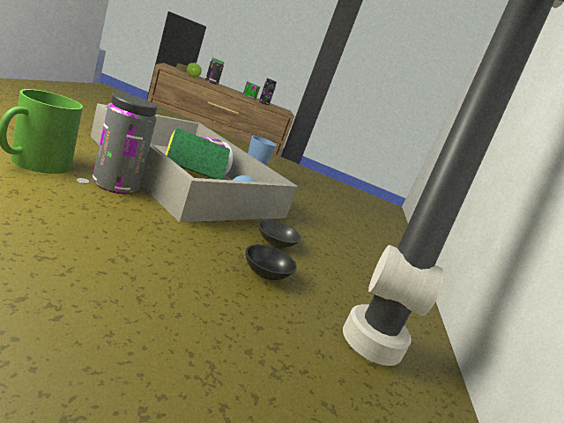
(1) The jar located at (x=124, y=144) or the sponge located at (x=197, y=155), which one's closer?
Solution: jar
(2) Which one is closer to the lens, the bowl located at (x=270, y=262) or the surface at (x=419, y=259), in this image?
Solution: surface at (x=419, y=259)
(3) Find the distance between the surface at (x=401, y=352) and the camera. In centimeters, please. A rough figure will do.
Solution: 48
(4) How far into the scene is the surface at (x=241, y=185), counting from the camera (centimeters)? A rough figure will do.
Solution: 70
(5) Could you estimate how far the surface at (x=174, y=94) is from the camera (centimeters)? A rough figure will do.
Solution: 201
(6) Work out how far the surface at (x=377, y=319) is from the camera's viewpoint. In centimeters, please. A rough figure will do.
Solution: 48
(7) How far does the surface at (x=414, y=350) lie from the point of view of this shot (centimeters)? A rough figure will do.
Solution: 54
